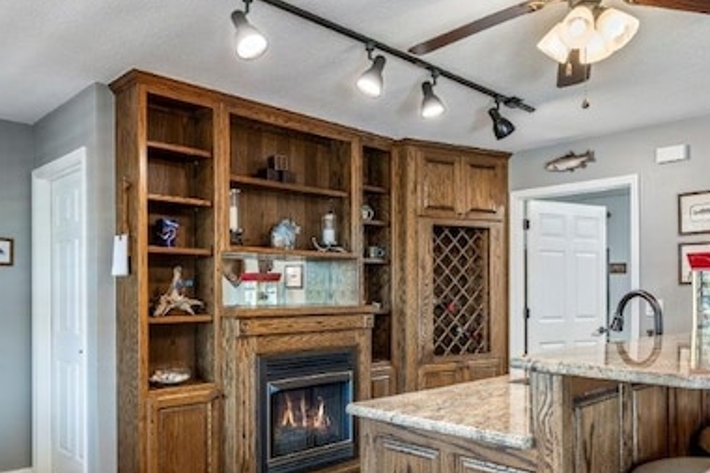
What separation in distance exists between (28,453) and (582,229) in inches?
184

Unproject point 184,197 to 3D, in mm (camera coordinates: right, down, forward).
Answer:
(-1060, -235, 3674)

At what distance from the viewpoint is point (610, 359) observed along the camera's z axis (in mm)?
1543

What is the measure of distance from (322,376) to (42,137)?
2439mm

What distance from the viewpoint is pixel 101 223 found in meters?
3.33

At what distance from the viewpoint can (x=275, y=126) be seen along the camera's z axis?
402cm

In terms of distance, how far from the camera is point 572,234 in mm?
5245

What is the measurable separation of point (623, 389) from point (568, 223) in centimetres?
367

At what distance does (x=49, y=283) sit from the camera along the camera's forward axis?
3.87m

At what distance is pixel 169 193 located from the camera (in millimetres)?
3686

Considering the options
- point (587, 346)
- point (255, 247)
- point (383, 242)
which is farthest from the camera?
point (383, 242)

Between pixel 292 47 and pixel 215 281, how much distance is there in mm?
1384

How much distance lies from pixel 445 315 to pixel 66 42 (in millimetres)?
3373

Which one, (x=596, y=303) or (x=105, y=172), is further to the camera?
(x=596, y=303)

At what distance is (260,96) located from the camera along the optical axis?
12.0 ft

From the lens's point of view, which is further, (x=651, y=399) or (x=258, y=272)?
(x=258, y=272)

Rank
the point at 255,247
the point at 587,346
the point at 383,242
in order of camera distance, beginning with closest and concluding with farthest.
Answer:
the point at 587,346, the point at 255,247, the point at 383,242

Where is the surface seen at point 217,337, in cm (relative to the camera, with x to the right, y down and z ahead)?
(-82, 60, 345)

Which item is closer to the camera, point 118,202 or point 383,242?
point 118,202

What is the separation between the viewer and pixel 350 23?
2681 mm

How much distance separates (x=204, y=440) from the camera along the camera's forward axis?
3.34 metres

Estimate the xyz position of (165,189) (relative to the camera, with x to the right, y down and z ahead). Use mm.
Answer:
(-1176, -281, 3674)

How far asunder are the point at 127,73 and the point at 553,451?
281cm
